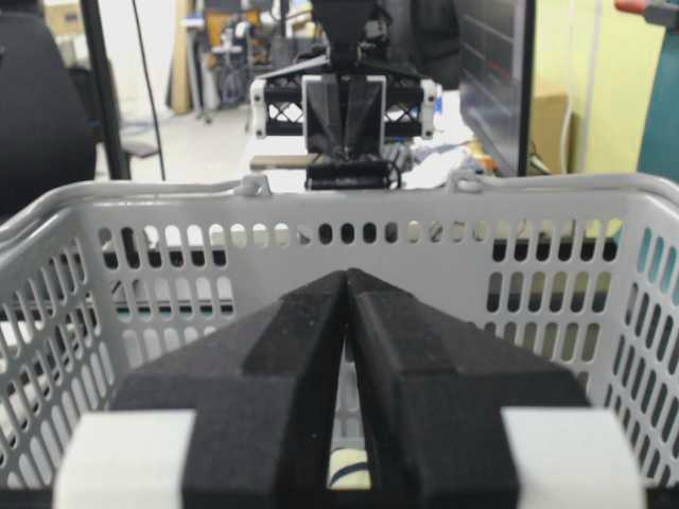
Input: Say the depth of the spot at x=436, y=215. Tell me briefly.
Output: The spot at x=436, y=215 is at a depth of 52.0cm.
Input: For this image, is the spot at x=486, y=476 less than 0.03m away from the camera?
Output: no
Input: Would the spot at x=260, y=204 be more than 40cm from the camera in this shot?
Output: yes
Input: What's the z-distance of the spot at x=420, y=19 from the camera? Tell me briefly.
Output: From where the picture was taken, the spot at x=420, y=19 is about 234.4cm away.
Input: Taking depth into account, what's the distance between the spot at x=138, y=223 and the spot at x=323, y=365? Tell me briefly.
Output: The distance of the spot at x=138, y=223 from the spot at x=323, y=365 is about 44.0cm.
